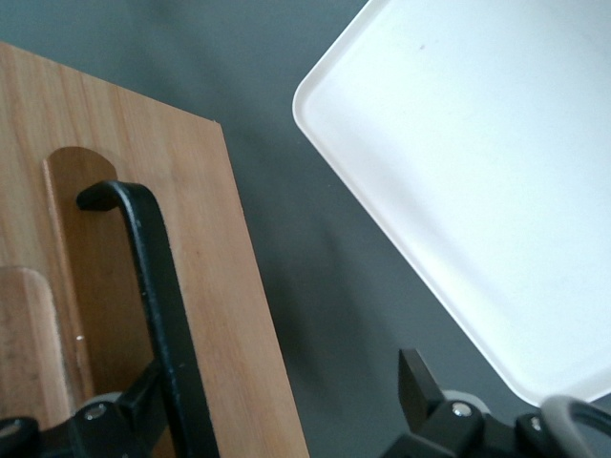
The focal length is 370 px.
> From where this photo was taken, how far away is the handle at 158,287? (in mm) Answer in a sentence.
The camera is 123 millimetres from the handle at 158,287.
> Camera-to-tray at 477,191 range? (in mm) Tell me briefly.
Roughly 323 millimetres from the viewpoint.
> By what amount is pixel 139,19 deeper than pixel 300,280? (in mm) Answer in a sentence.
Pixel 139,19 is farther by 108 millimetres.
